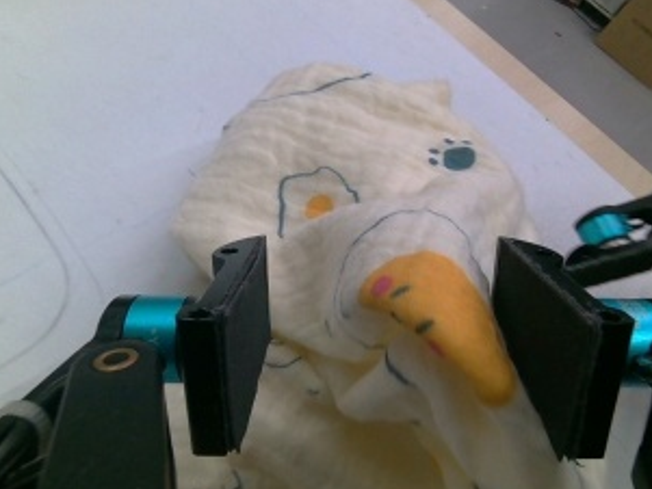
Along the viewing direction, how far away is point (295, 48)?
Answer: Approximately 281 mm.
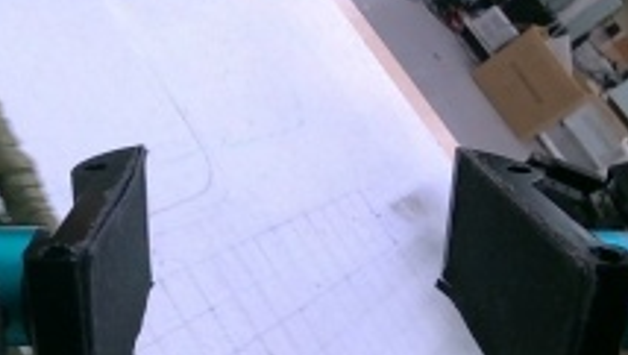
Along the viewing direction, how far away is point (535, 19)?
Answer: Approximately 3789 mm.
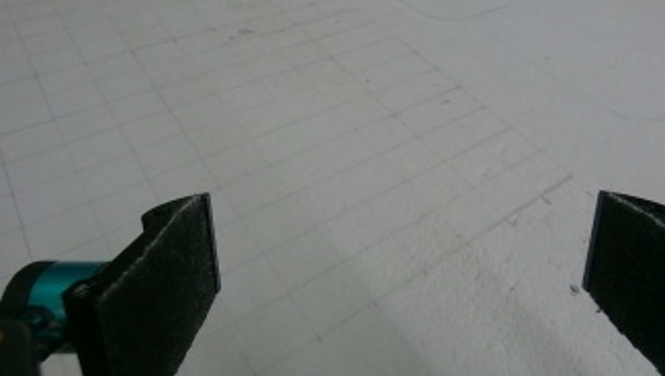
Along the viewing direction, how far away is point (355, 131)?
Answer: Approximately 219 mm.
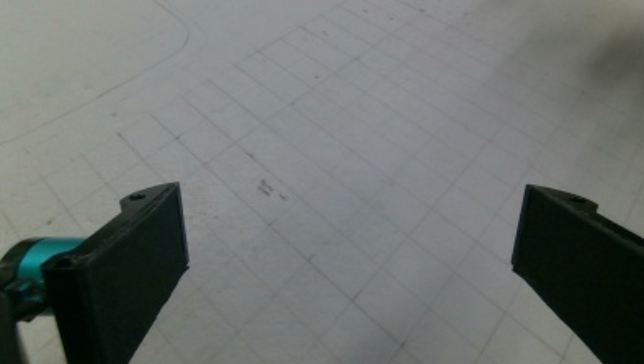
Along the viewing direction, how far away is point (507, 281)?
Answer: Approximately 153 mm.
